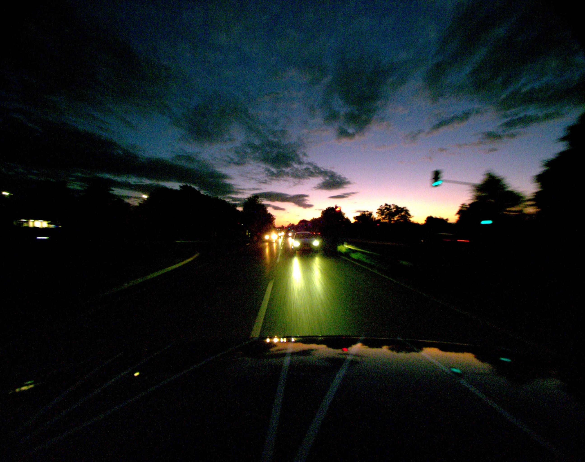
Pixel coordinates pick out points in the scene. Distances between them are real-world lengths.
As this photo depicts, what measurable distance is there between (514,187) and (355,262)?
22087 mm

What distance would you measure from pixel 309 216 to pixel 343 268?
109 feet

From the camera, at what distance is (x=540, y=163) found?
60.6 feet

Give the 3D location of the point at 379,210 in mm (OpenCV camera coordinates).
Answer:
(30166, -7999, 72631)

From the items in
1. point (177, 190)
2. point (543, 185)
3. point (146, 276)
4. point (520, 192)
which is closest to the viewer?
point (146, 276)

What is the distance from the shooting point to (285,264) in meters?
9.97

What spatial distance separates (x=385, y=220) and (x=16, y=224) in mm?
76930

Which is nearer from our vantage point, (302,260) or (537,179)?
(302,260)

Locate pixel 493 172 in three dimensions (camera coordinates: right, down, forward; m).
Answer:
(21.52, -6.57, 22.07)

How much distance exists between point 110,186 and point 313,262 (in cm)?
6124

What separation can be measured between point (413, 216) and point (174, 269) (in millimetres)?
69071

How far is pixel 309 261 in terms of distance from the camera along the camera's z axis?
10801 millimetres

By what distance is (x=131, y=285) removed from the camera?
20.5 feet

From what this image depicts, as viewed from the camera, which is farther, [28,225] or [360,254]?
[28,225]

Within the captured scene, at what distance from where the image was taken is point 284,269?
8870 millimetres

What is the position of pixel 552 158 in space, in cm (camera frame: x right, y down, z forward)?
(2266, -651, 1796)

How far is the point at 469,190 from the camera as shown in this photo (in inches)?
883

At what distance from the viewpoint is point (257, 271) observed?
8581 mm

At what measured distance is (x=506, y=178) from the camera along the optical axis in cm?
2098

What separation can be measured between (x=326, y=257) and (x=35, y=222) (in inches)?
3749

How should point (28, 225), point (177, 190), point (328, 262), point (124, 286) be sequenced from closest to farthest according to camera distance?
point (124, 286), point (328, 262), point (177, 190), point (28, 225)

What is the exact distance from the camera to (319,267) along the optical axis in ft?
29.3
